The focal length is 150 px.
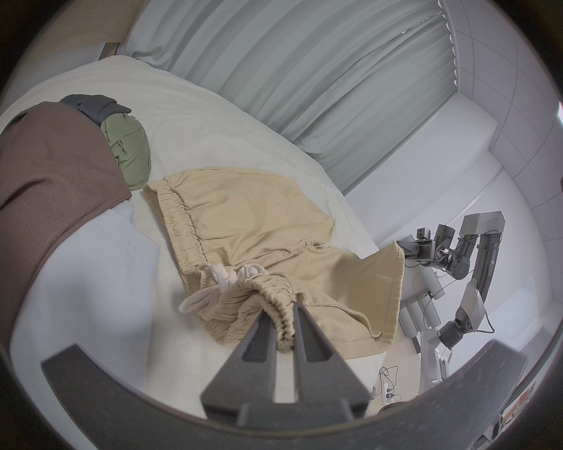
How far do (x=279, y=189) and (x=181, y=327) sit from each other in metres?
0.35

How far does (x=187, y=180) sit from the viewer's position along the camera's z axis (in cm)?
19.4

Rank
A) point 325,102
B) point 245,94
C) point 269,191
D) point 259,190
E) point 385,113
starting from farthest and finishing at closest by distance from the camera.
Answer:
point 385,113
point 325,102
point 245,94
point 269,191
point 259,190

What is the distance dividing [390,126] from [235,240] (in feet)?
6.97

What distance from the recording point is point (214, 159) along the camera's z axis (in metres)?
0.30

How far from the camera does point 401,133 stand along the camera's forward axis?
1450 mm

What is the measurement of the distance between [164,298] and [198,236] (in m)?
0.07

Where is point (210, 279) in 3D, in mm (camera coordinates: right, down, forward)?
(-63, 48, 122)

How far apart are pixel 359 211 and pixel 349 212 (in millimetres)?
1234

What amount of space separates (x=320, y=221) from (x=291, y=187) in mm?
142

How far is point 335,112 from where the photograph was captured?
1.12 metres

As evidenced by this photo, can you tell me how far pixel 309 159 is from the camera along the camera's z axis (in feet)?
4.15

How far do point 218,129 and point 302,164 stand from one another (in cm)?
60.6

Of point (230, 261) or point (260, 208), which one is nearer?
point (230, 261)

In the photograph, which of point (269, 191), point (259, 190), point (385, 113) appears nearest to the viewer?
point (259, 190)

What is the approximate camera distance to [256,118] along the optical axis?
101.5 centimetres

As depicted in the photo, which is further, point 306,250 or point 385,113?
point 385,113

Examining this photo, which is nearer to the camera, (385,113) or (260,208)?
(260,208)

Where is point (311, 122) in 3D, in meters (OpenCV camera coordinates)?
(0.256, -0.886, 1.141)

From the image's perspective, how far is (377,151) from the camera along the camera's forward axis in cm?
164.7

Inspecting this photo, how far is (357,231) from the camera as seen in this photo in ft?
2.57

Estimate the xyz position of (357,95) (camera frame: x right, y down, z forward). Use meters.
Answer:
(0.668, -1.149, 0.992)

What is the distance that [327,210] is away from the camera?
2.035 ft
